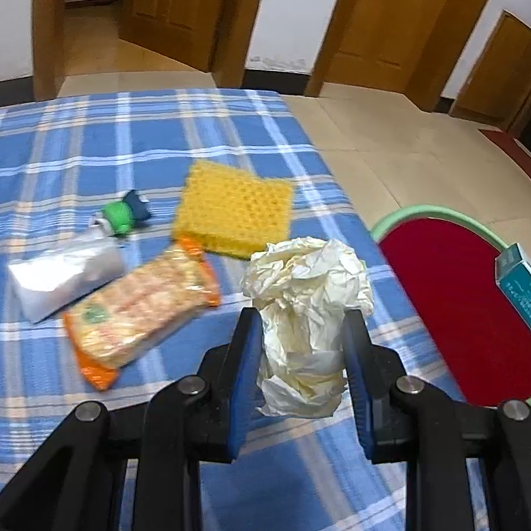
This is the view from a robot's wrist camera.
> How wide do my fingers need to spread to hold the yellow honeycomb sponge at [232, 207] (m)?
Around 0.078 meters.
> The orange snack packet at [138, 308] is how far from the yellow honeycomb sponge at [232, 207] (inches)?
Around 4.0 inches.
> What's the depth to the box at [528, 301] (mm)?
Around 153 millimeters.
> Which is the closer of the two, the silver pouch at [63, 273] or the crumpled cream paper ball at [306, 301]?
The crumpled cream paper ball.
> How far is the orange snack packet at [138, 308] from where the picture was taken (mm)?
Around 168 millimeters.
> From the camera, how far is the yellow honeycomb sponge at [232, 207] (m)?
Around 0.243 meters.
